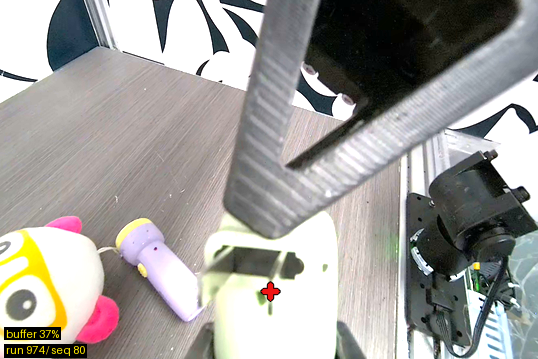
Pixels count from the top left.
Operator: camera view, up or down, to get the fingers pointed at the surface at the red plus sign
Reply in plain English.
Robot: That's a move up.
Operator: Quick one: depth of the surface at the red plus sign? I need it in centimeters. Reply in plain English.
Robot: Approximately 6.1cm.
